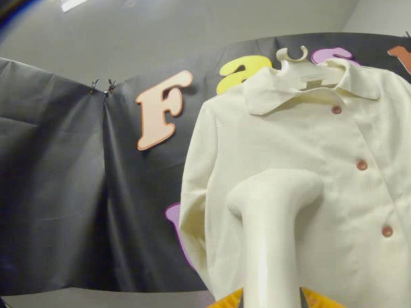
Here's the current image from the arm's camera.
What's the spatial distance between point 130,68 and the hanging shirt seen at 373,214?
[1] 208 centimeters
[2] 121 centimeters
1
what is distance between point 151,211 and point 251,52
[1] 173 centimeters
[2] 18 centimeters
[3] 39 centimeters
[4] 82 centimeters
4
Find the distance between point 326,44 and point 324,226.
[1] 68 centimeters
[2] 96 centimeters
2
